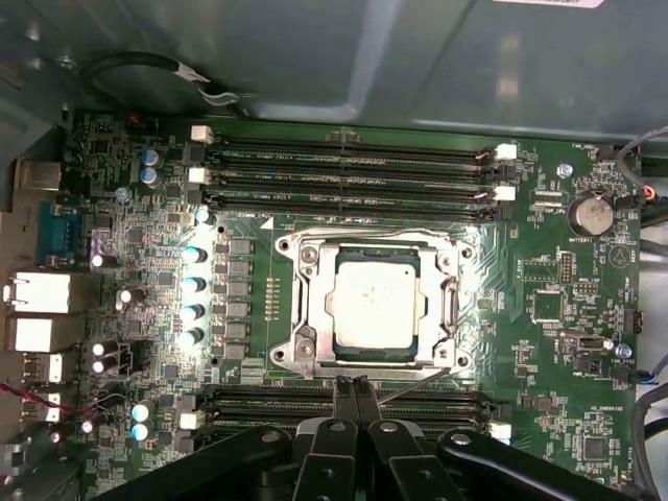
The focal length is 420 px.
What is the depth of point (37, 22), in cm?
13.5
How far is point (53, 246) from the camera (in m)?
0.198
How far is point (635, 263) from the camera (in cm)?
22.3
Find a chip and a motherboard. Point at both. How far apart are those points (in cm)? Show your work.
Chip: pixel (595, 444), depth ≈ 22.0 cm
Motherboard: pixel (272, 260), depth ≈ 21.3 cm
Offset across the image ≈ 19.8 cm
Depth offset = 22.0 − 21.3 = 0.7 cm
Distance = √(offset across the image² + depth offset²) = √(19.8² + 0.7²) = 19.8 cm
